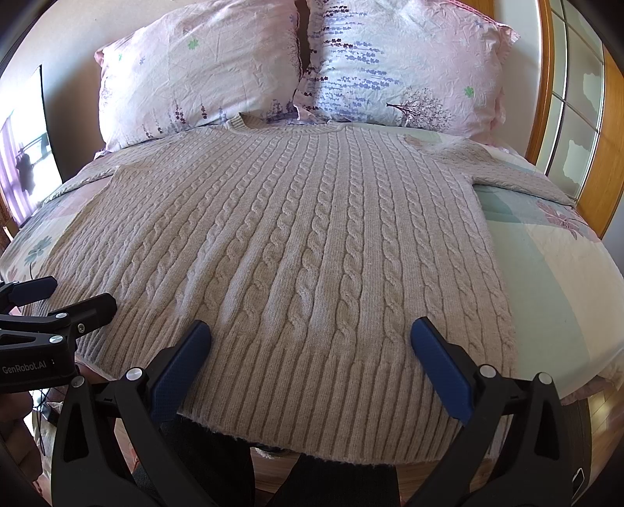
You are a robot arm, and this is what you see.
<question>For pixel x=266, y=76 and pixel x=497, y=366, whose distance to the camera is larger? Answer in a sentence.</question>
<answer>That's pixel x=266, y=76.</answer>
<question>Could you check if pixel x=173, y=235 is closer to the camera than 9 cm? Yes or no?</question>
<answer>No.</answer>
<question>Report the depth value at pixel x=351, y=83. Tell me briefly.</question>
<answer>36.4 cm or so.</answer>
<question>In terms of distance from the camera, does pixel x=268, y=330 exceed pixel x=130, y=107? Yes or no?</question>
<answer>No.</answer>
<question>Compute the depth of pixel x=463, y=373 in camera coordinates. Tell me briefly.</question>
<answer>6.1 cm or so.</answer>
